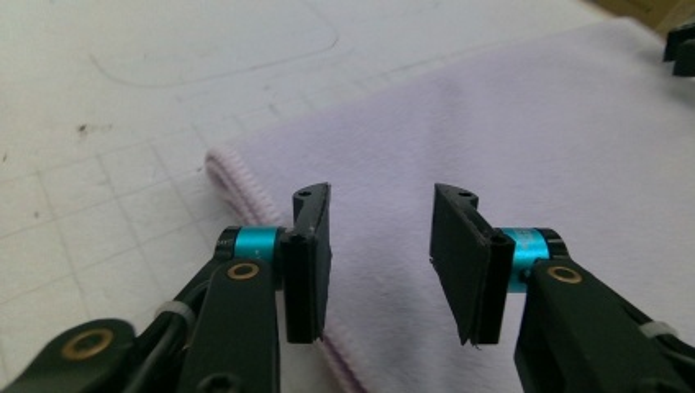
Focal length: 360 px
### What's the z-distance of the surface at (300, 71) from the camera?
20.7 centimetres

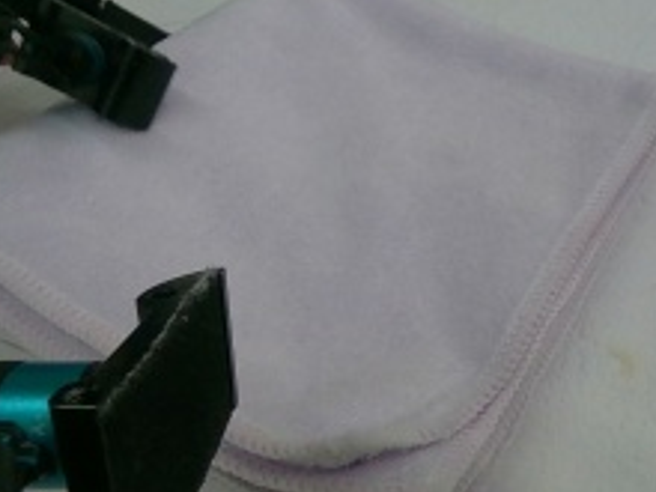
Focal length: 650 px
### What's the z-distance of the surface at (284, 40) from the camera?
25.4 centimetres

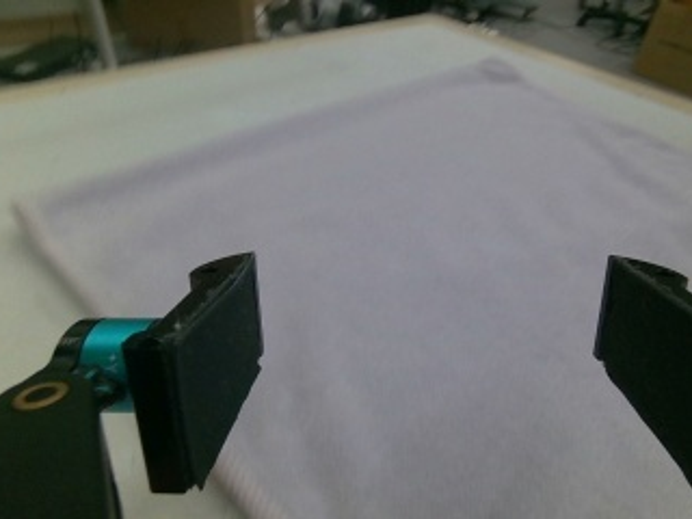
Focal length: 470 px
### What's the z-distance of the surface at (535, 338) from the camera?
18.9 centimetres

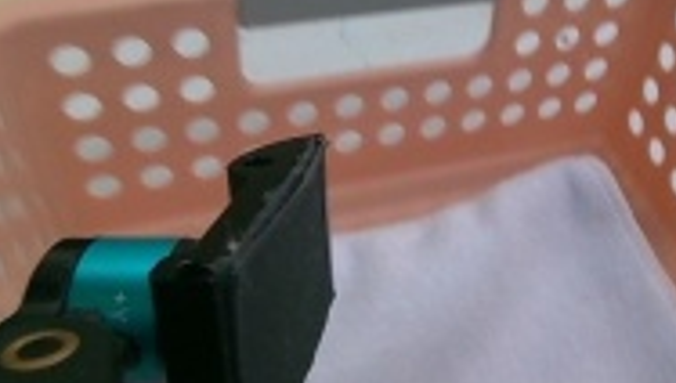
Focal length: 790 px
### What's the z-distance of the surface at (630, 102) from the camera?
27.2 centimetres

